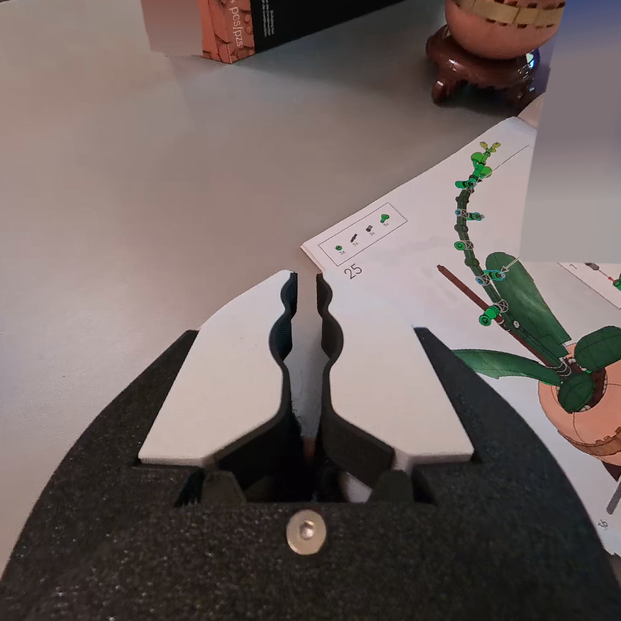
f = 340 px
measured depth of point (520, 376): 0.161 m
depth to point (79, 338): 0.161 m
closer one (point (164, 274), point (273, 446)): point (273, 446)
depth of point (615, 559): 0.133 m
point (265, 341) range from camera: 0.091 m
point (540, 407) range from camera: 0.154 m
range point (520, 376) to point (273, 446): 0.138 m
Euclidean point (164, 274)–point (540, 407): 0.192 m
